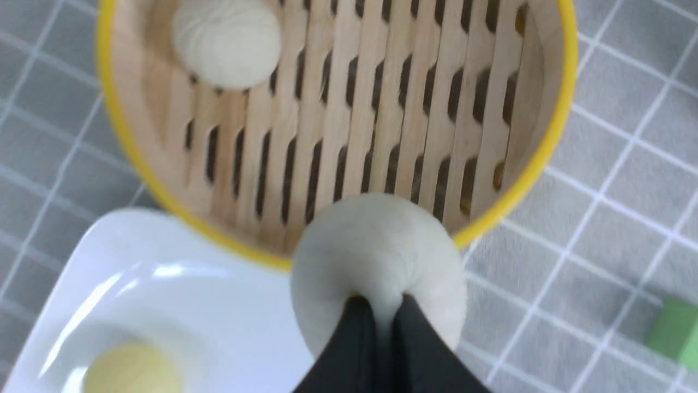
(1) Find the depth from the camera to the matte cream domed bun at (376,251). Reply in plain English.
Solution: The z-distance from the camera to the matte cream domed bun at (376,251) is 11.5 centimetres.
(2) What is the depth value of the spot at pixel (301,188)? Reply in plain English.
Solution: From where the picture was taken, the spot at pixel (301,188) is about 28.5 centimetres away.
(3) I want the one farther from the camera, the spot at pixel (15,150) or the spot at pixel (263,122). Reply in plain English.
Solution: From the camera's viewpoint, the farther of the spot at pixel (15,150) and the spot at pixel (263,122) is the spot at pixel (15,150).
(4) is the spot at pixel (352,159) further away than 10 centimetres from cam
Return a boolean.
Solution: true
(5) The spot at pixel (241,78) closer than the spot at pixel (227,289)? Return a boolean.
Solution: true
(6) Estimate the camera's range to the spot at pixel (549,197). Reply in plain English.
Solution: From the look of it, the spot at pixel (549,197) is 30.5 centimetres from the camera.
